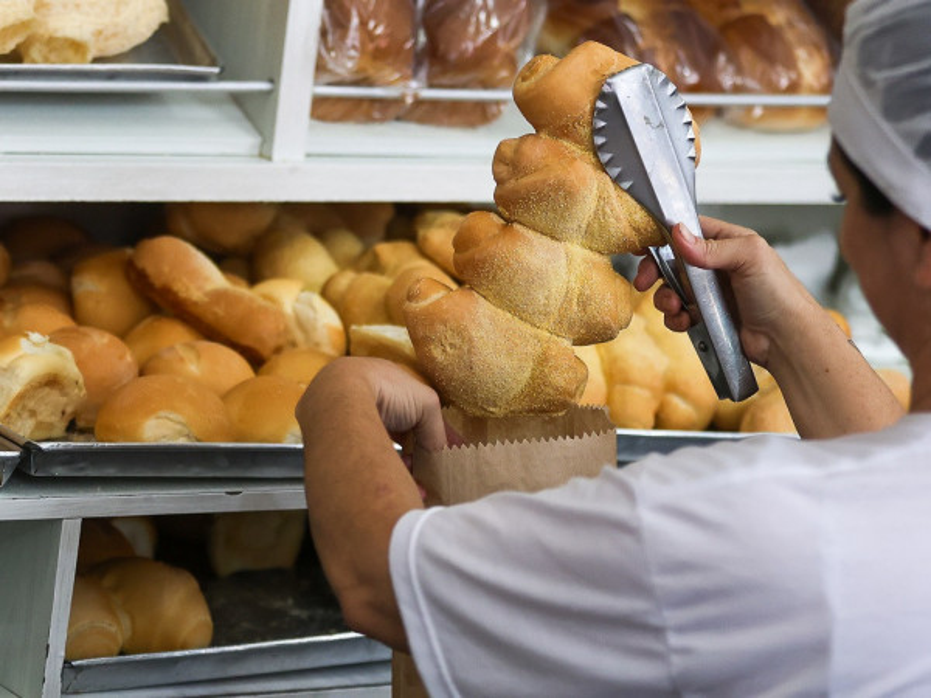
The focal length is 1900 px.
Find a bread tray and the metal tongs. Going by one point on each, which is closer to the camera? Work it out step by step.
Bread tray: at (236, 667), depth ≈ 159.9 cm
Metal tongs: at (667, 194), depth ≈ 134.1 cm
Depths: 134.1 < 159.9
Answer: metal tongs
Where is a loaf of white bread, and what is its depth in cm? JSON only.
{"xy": [536, 256], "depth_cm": 138.1}
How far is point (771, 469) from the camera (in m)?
1.115
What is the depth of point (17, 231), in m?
1.935
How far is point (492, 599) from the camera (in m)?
1.133
